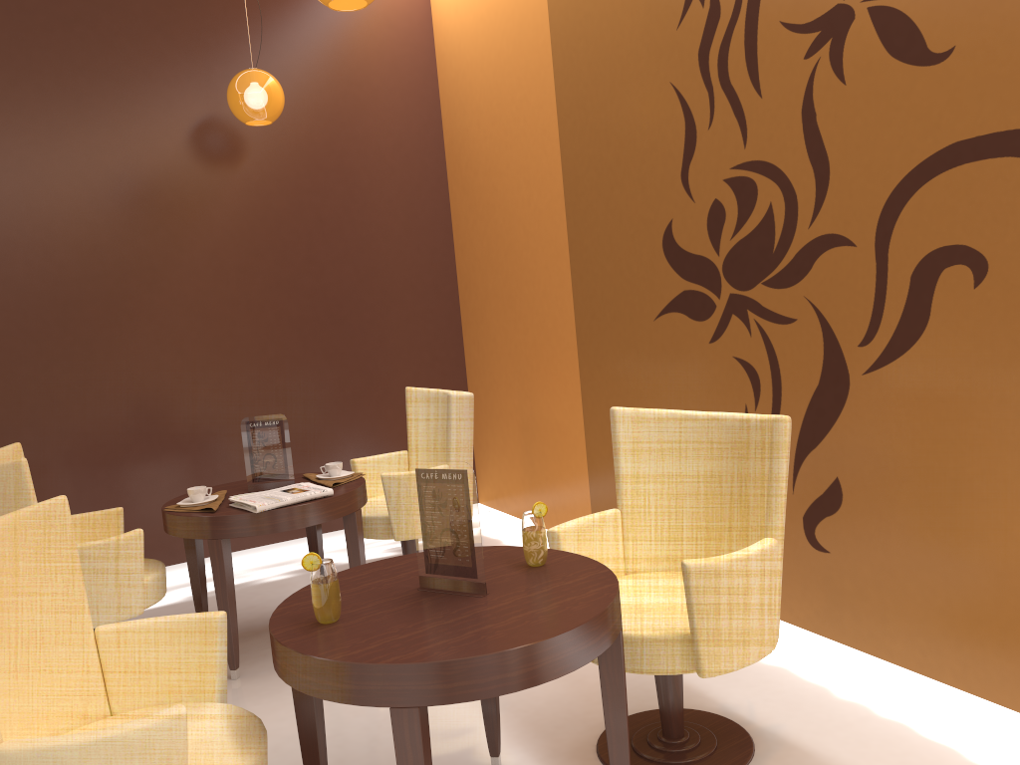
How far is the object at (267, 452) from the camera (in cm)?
395.1
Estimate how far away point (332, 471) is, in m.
4.039
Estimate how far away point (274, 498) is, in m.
3.665
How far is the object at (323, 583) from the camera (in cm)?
209.7
